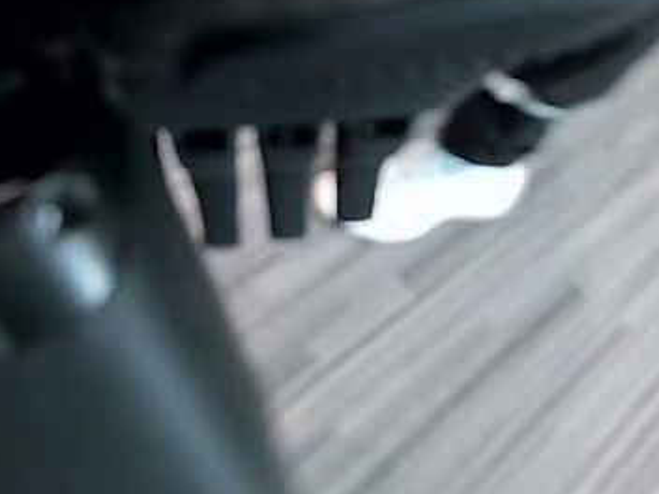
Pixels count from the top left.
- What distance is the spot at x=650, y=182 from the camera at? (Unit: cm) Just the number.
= 86
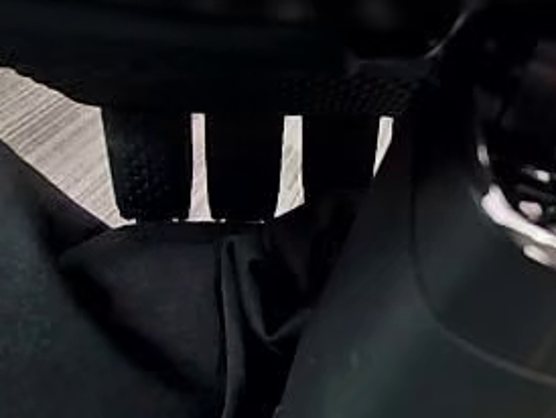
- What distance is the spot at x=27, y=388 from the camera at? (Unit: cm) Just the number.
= 10
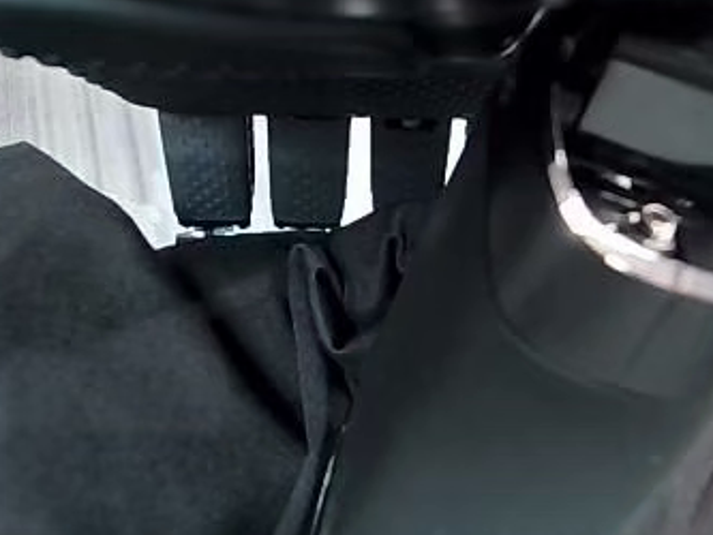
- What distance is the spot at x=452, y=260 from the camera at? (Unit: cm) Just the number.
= 6
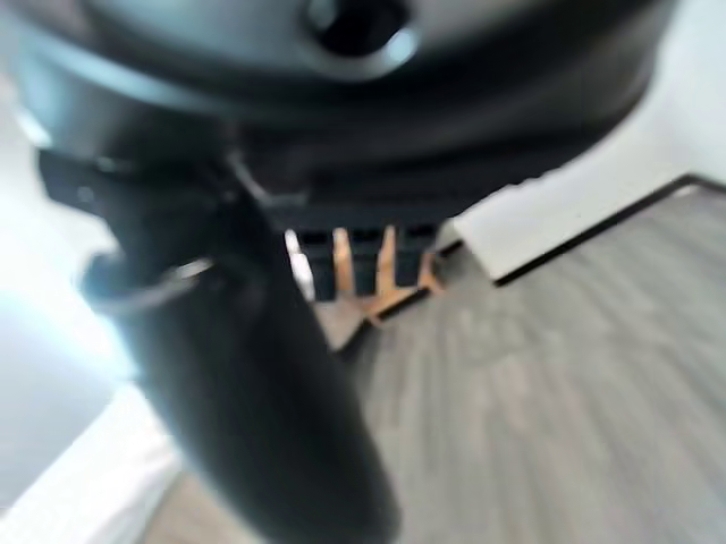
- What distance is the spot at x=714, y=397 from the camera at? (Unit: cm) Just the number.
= 60
